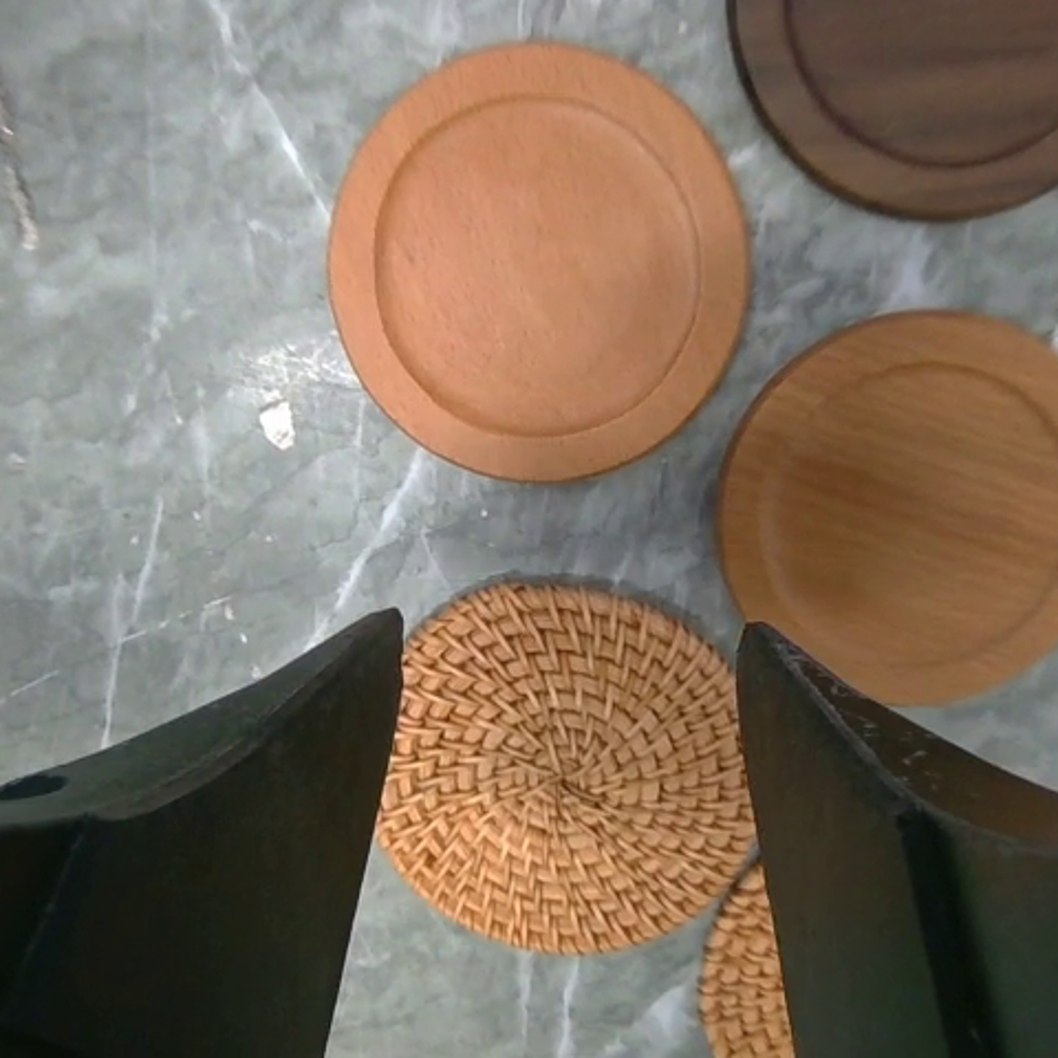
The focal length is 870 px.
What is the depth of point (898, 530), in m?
0.19
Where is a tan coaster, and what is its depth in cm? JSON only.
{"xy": [565, 805], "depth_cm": 21.2}
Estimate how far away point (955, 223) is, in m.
0.18
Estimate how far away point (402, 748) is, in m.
0.21
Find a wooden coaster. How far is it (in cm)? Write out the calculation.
Position in the image: (541, 247)
Edge pixels: (329, 262), (746, 262)
Size in the image = 746 - 329 = 417 px
Physical size ≈ 8.9 cm
Depth = focal length × physical size / size in the image = 870 × 8.9 / 417 = 18.6 cm
